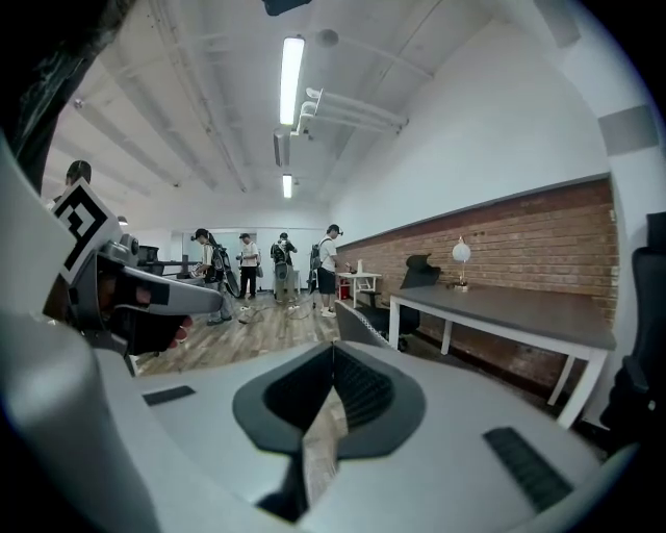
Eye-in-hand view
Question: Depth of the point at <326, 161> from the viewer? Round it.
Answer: 3.0 m

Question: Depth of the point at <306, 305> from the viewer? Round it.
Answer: 3.3 m

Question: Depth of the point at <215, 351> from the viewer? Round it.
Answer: 1.3 m

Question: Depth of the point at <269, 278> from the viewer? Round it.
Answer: 4.6 m

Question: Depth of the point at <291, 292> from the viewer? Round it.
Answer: 3.7 m

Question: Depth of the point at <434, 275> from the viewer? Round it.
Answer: 1.3 m

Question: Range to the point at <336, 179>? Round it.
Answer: 3.6 m

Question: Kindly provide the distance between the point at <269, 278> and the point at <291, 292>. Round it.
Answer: 1.4 m

